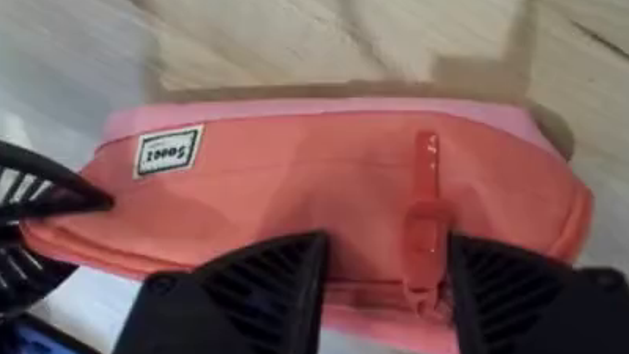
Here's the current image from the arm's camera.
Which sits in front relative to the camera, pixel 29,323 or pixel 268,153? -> pixel 268,153
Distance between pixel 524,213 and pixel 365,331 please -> roughly 7.3 centimeters
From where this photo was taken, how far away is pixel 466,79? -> roughly 23.4 centimeters
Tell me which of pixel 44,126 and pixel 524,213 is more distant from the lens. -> pixel 44,126
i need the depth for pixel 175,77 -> roughly 28.9 centimeters
